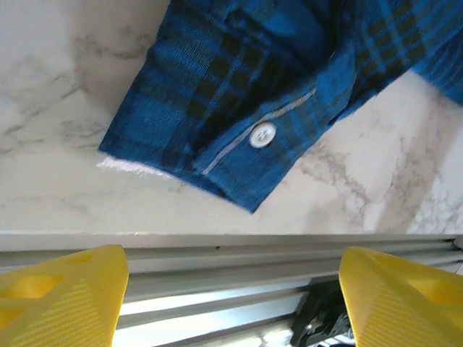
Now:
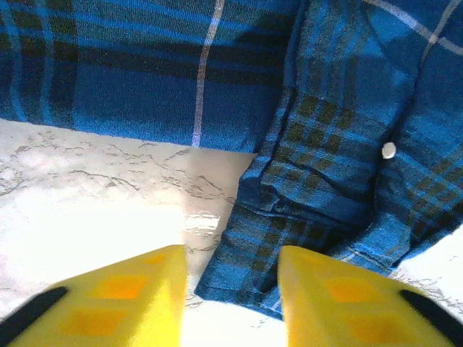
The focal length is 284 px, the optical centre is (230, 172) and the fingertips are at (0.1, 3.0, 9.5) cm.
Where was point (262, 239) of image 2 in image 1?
[207, 67]
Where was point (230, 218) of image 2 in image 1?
[165, 22]
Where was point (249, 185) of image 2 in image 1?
out of view
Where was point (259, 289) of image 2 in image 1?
[192, 146]
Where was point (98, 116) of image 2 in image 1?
out of view
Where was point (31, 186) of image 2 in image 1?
out of view
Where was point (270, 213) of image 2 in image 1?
[223, 24]
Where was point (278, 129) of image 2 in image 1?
out of view
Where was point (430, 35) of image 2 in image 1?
out of view
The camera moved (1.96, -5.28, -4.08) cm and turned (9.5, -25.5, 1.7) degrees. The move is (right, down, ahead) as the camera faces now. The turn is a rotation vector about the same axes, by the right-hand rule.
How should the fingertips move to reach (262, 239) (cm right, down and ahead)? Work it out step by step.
Match in image 1: (207, 67)
Lens distortion: small
Without the rotation = (207, 67) rotated by (-9.5, 25.5, -1.7) degrees = (334, 113)
Shift in y = 113 - 239 = -126 px
Pixels from centre = 113 - 172 = -59 px
Depth = (focal length * move down - pixels from centre * move ahead) / shift = (284 * (-5.28) - (-59) * (-4.08)) / (-126) = (-1499.52 - 240.72) / (-126) = -1740.24 / (-126) = 13.8 cm
Right of the camera = (x - centre x) * depth / focal length = (262 - 230) * 13.8 / 284 = 1.6 cm
Down from the camera = (y - centre y) * depth / focal length = (239 - 172) * 13.8 / 284 = 3.3 cm
From the fingertips = (right, down, depth) - fingertips = (1.6, 3.3, 13.8) - (0.1, 3.0, 9.5) = (1.5, 0.3, 4.3) cm
Between the fingers? no
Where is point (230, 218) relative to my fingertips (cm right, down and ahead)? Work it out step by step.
Match in image 1: (165, 22)
Lens distortion: small
Without the rotation = (165, 22) rotated by (-9.5, 25.5, -1.7) degrees = (290, 79)
Shift in y = 79 - 218 = -139 px
Pixels from centre = 79 - 172 = -93 px
Depth = (focal length * move down - pixels from centre * move ahead) / shift = (284 * (-5.28) - (-93) * (-4.08)) / (-139) = (-1499.52 - 379.44) / (-139) = -1878.96 / (-139) = 13.5 cm
Right of the camera = (x - centre x) * depth / focal length = (230 - 230) * 13.5 / 284 = 0.0 cm
Down from the camera = (y - centre y) * depth / focal length = (218 - 172) * 13.5 / 284 = 2.2 cm
From the fingertips = (right, down, depth) - fingertips = (0.0, 2.2, 13.5) - (0.1, 3.0, 9.5) = (-0.1, -0.8, 4.0) cm
Between the fingers? no
